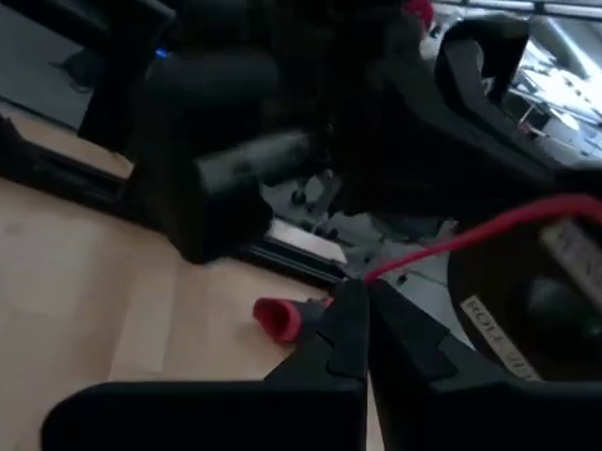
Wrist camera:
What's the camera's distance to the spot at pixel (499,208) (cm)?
13.2 centimeters.
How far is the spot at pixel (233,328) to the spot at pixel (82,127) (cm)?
65.5 centimeters.
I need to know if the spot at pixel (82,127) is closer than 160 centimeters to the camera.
Yes.
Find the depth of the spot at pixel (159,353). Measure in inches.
15.3 inches.
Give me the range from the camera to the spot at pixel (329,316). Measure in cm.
7.9 centimeters.
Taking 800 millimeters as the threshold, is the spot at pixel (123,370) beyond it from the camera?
No.
